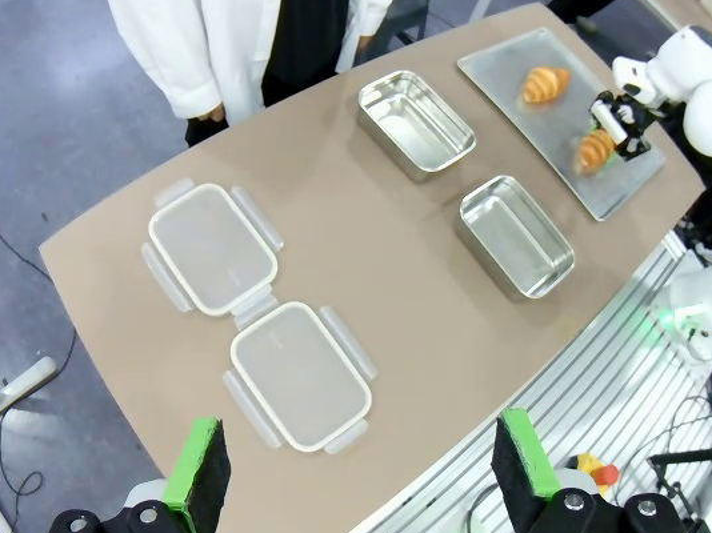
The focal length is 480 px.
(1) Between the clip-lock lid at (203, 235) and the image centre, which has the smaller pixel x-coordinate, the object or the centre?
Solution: the object
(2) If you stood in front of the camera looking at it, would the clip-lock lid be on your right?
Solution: yes
